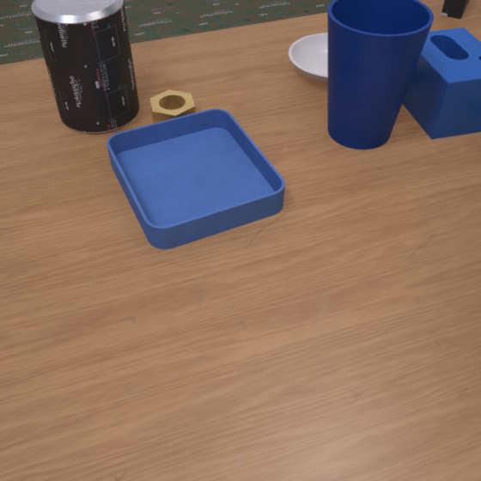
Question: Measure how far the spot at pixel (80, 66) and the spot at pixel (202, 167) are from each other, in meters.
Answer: 0.128 meters

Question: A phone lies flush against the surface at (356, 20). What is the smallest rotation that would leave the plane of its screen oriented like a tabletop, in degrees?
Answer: 84°

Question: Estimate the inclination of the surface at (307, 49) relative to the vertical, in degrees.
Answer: 44°

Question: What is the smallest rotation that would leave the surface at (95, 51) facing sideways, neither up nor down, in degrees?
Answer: 0°

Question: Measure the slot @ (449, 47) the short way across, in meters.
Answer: 0.021 meters

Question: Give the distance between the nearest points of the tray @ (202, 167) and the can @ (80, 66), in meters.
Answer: 0.031 meters

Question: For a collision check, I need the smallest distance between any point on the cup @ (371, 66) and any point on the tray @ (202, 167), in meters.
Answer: 0.077 meters

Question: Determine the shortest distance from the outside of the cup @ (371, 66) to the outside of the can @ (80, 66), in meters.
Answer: 0.165 meters

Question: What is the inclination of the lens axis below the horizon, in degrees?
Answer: 46°

